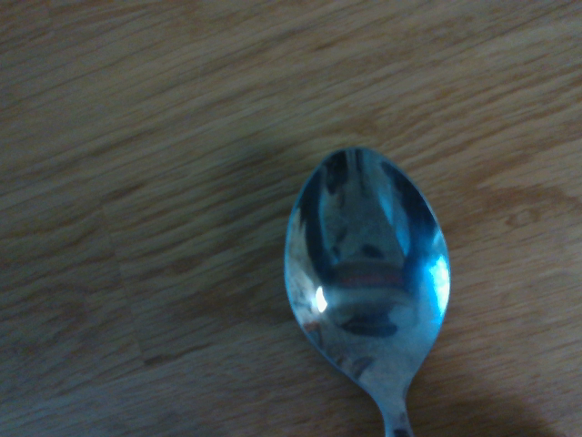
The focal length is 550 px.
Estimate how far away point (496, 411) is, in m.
0.147
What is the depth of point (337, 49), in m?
0.164
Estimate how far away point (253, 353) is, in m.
0.151
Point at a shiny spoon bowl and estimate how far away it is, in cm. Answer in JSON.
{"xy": [368, 270], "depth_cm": 13.5}
